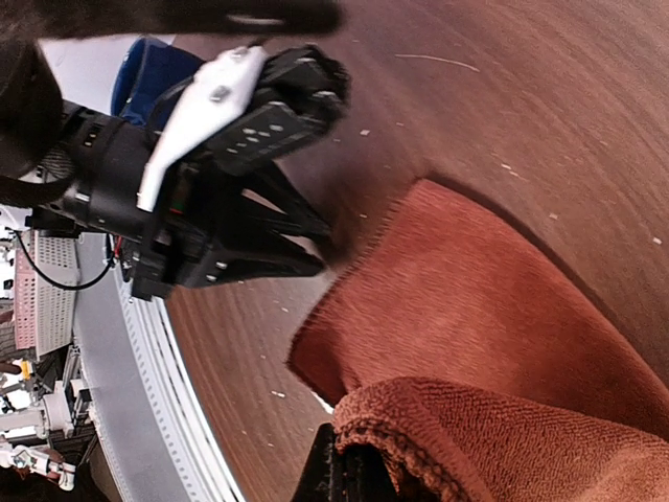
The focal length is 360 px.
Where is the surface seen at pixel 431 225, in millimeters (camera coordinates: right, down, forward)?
(46, -12, 173)

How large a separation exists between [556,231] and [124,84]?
0.39 m

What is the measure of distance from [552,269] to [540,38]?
0.12 meters

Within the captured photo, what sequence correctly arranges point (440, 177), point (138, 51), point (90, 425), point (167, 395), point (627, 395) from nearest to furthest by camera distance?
point (627, 395) < point (440, 177) < point (138, 51) < point (167, 395) < point (90, 425)

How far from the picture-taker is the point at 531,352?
0.14 m

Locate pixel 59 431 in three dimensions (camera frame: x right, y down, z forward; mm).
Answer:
(-824, 535, 714)

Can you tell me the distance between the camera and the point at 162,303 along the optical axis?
36.5 cm

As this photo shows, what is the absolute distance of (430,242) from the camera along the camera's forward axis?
17.7cm

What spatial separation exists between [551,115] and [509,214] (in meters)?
0.06

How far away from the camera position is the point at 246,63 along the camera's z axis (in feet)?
0.35

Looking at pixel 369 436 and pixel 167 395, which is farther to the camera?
pixel 167 395

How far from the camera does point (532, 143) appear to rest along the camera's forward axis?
0.494ft

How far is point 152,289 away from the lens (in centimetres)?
15.2

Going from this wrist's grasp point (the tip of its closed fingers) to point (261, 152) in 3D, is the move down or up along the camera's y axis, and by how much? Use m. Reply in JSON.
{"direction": "up", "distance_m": 0.088}

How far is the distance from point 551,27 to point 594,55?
0.093ft

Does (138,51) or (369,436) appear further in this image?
(138,51)

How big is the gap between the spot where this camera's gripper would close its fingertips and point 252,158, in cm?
9.7

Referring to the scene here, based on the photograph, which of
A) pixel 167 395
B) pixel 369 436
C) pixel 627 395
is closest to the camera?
pixel 369 436

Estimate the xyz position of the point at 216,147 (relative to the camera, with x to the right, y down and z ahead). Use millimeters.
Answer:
(-43, -36, 117)

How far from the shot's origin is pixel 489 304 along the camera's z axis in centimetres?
16.0

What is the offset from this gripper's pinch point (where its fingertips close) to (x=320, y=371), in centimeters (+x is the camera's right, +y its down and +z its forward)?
(-1.3, 1.9, 11.1)

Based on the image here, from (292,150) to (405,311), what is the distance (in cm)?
10.9

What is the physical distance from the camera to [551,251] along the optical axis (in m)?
0.14

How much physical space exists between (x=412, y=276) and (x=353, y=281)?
1.38 inches

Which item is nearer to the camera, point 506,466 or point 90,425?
point 506,466

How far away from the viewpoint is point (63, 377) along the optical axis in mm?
747

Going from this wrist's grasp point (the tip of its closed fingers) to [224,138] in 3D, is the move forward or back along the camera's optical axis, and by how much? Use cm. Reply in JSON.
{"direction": "forward", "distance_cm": 2.0}
